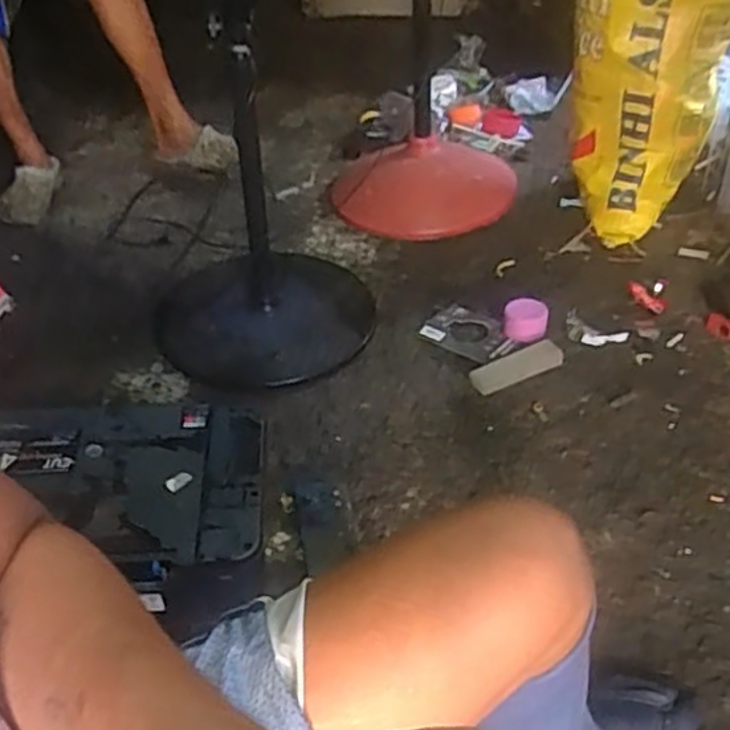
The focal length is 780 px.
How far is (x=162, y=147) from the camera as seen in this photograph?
72.53 inches

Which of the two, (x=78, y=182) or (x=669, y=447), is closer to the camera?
(x=669, y=447)

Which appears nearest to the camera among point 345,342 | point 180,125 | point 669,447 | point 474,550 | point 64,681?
point 64,681

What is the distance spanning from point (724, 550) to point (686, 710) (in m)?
0.277

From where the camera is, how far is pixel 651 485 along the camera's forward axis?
1.100 metres

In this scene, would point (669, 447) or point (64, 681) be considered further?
point (669, 447)

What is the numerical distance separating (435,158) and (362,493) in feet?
2.809

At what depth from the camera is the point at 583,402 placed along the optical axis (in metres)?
1.231

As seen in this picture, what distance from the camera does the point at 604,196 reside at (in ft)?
5.107

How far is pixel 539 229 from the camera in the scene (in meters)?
1.598

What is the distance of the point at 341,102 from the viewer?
2.122 m

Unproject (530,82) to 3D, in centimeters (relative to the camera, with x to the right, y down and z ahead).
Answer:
(38.7, -64.0, 195.8)

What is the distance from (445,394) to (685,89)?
2.281ft

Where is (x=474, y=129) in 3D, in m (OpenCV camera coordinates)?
(0.253, -0.525, 1.910)

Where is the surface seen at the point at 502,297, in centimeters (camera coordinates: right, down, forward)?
(24.5, -11.0, 142.5)

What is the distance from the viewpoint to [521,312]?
1.358 m

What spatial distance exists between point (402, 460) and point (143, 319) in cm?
59.1

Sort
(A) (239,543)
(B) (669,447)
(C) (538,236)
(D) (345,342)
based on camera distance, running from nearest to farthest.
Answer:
1. (A) (239,543)
2. (B) (669,447)
3. (D) (345,342)
4. (C) (538,236)

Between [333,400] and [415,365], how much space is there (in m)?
0.159

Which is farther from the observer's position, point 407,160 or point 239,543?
point 407,160

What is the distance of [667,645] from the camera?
0.908 m

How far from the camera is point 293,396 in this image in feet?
4.197

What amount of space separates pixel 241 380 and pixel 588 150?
801 mm
